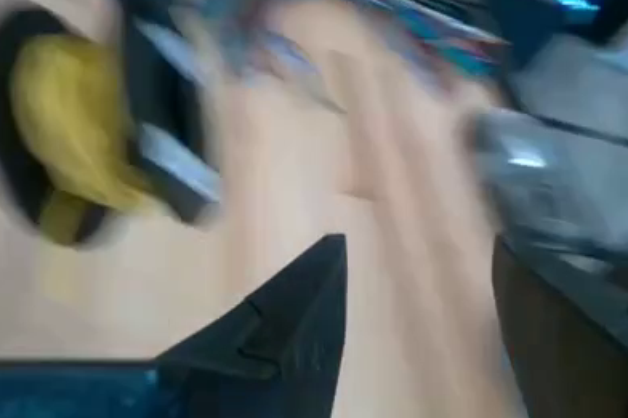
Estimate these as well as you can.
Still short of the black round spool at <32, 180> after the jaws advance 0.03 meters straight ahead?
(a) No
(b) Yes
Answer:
(a) No
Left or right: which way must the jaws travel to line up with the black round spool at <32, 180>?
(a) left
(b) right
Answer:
(a) left
